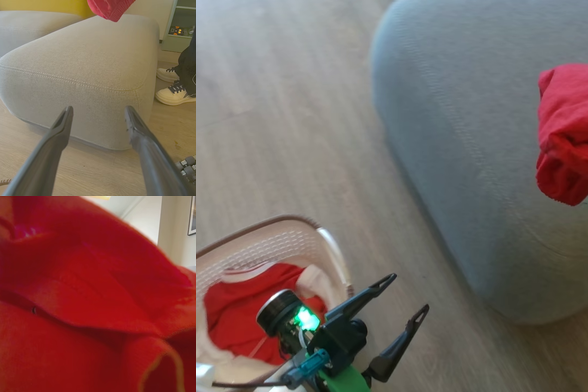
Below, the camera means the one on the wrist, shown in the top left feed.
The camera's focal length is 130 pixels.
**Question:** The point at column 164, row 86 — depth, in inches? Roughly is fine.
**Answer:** about 37 in

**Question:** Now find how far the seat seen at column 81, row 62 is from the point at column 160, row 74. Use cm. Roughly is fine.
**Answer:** about 79 cm

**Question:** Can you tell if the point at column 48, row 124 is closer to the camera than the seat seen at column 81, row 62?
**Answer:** no

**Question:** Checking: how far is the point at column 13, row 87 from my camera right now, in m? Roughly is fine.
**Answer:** about 0.45 m

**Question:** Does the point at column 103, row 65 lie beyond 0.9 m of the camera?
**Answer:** no

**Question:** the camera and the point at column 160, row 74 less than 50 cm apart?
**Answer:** no

